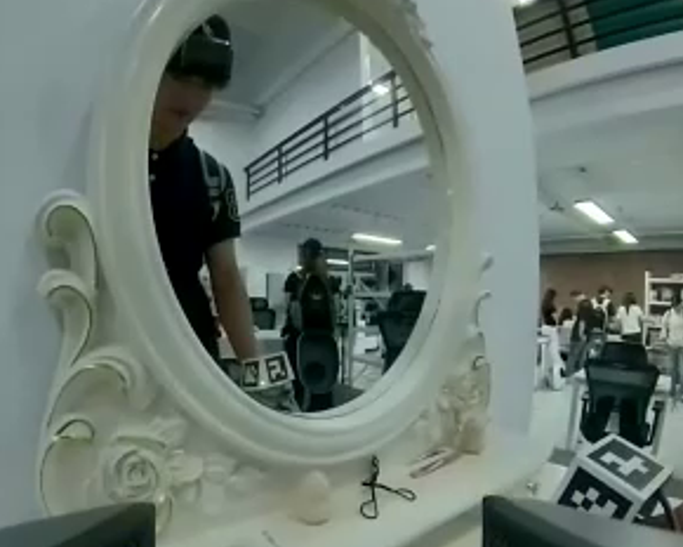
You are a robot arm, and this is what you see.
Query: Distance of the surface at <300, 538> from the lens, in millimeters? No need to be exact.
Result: 300
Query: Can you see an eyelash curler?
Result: yes
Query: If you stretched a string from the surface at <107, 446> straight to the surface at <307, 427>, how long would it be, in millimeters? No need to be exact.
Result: 205
